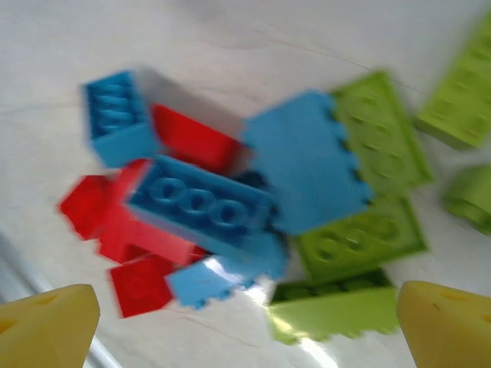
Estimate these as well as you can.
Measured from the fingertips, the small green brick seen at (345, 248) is nine centimetres away.
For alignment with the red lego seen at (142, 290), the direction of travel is left.
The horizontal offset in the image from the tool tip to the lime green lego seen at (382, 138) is seven centimetres right.
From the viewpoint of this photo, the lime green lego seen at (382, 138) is sixteen centimetres away.
